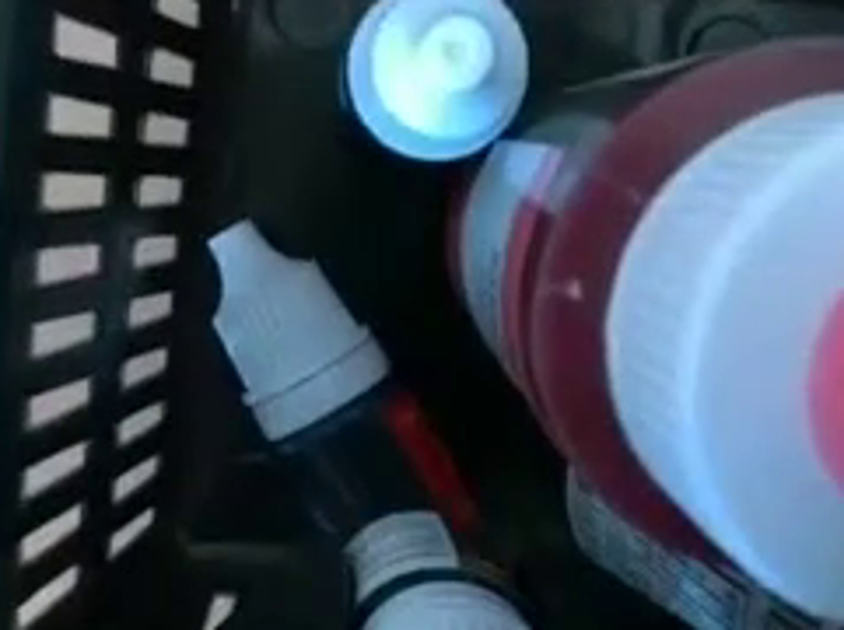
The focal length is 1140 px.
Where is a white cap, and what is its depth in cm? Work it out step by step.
Pixel: (436, 50)
Opposite edges: (348, 68), (527, 68)
Size in pixels = 527 - 348 = 179 px
Actual size ≈ 1.8 cm
Depth = focal length * actual size / size in pixels = 1140 * 1.8 / 179 = 11.5 cm
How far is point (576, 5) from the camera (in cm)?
14.0
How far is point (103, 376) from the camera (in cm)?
12.1
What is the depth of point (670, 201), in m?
0.062
